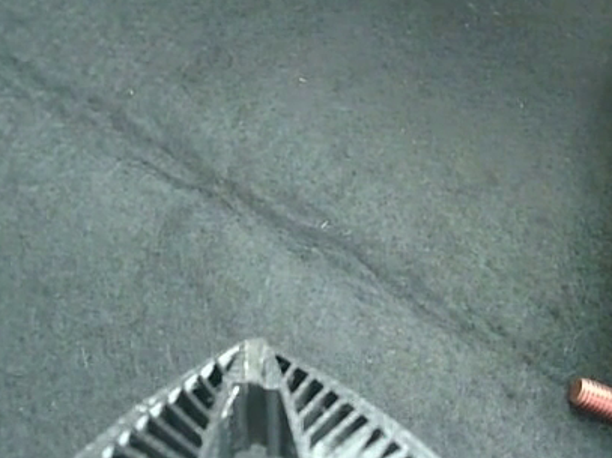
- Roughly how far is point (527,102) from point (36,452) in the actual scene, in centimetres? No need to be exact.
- 24cm
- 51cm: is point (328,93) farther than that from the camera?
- no
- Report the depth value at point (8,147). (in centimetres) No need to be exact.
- 23cm
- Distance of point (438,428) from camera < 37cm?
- yes
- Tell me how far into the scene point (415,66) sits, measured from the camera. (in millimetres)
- 299mm
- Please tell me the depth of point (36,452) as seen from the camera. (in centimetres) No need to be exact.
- 18cm
